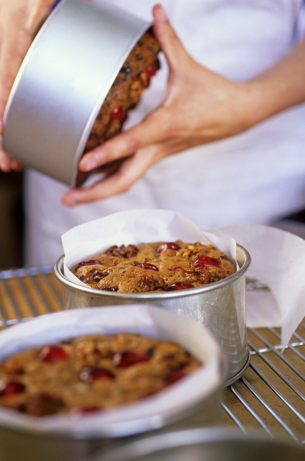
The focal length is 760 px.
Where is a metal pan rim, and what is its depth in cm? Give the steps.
Position in the image: (153, 294)
Endpoints: (60, 282), (247, 270)
Apparent span = √((247 − 60)² + (282 − 270)²) = 187 px
Physical span ≈ 14.3 cm
Distance from the camera = focal length × physical span / apparent span = 760 × 14.3 / 187 = 58.1 cm
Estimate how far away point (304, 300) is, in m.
0.655
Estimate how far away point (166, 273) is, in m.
0.634
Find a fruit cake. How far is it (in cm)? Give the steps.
Position in the image: (155, 266)
Endpoints: (72, 270), (232, 263)
Apparent span = √((232 − 72)² + (270 − 263)²) = 160 px
Physical span ≈ 13.6 cm
Distance from the camera = focal length × physical span / apparent span = 760 × 13.6 / 160 = 64.6 cm
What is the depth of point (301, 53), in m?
0.941
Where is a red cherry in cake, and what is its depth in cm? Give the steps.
Position in the image: (128, 359)
Endpoints: (112, 361), (148, 357)
Apparent span = √((148 − 112)² + (361 − 357)²) = 36 px
Physical span ≈ 2.4 cm
Distance from the camera = focal length × physical span / apparent span = 760 × 2.4 / 36 = 50.7 cm
